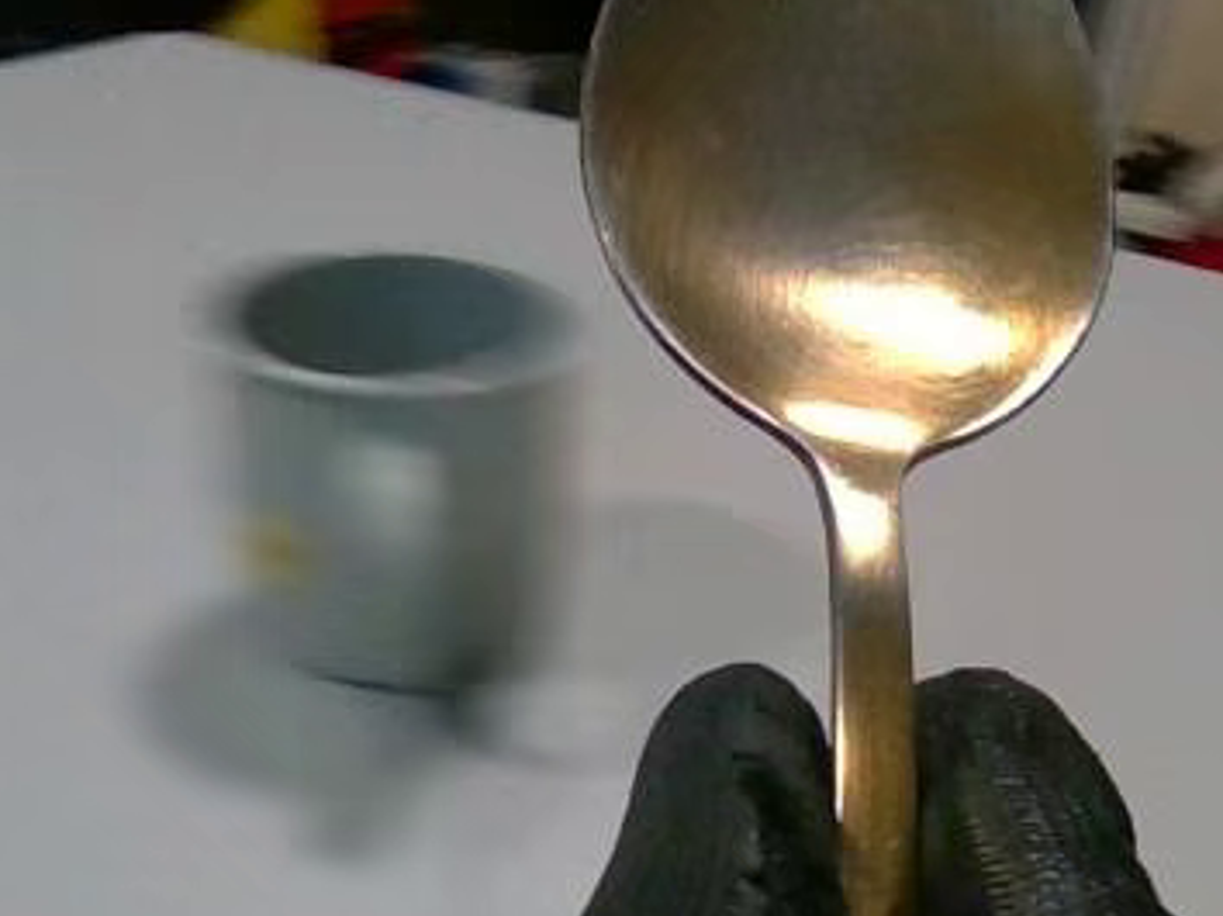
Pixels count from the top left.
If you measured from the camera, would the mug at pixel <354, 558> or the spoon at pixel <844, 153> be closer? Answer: the spoon
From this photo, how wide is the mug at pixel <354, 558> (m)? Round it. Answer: 0.07 meters
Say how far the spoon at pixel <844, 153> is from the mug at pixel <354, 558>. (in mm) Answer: 191 millimeters
